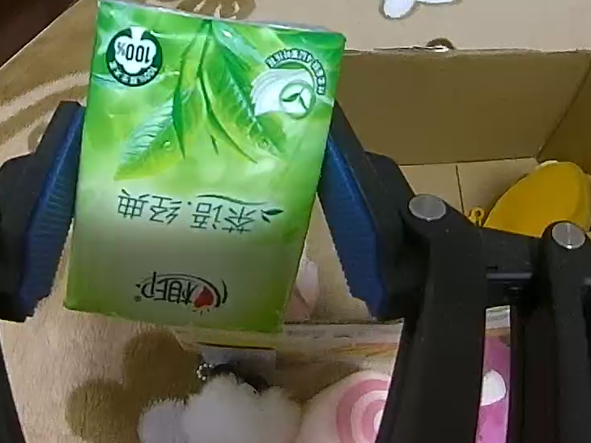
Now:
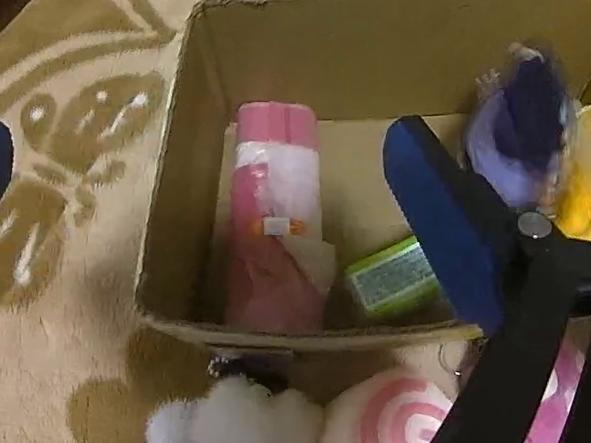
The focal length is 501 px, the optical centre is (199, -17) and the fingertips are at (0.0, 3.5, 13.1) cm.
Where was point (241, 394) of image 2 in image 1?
[229, 391]
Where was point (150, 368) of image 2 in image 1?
[145, 370]
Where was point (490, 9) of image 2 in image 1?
[460, 76]
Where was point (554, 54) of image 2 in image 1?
[514, 117]
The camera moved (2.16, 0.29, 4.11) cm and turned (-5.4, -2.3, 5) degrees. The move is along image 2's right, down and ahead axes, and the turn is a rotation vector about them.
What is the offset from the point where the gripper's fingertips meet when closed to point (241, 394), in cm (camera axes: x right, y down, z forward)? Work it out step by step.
Same point in image 1: (229, 391)
Lens distortion: large, but it mostly cancels out here
With the camera's turn undone = (229, 391) rotated by (5.4, 2.3, -5) degrees = (278, 315)
Shift in y = 315 − 394 = -79 px
Pixels from centre = 315 − (-17) = 332 px
Depth = (focal length × move down − pixels from centre × move ahead) ÷ shift = (501 × 0.29 − 332 × 4.11) ÷ (-79) = (145.29 − 1364.52) ÷ (-79) = -1219.23 ÷ (-79) = 15.4 cm
Right of the camera ≈ 1.7 cm
Down from the camera ≈ 16.9 cm
From the fingertips = (right, down, depth) − fingertips = (1.7, 16.9, 15.4) − (0.0, 3.5, 13.1) = (1.7, 13.4, 2.3) cm
Between the fingers? no
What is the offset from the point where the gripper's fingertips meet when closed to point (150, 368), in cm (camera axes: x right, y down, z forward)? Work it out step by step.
Same point in image 1: (145, 370)
Lens distortion: too large to triangulate
Estimated depth ≈ 19.7 cm
Right of the camera ≈ -2.4 cm
Down from the camera ≈ 19.4 cm
From the fingertips = (right, down, depth) − fingertips = (-2.4, 19.4, 19.7) − (0.0, 3.5, 13.1) = (-2.4, 15.9, 6.6) cm
Between the fingers? no
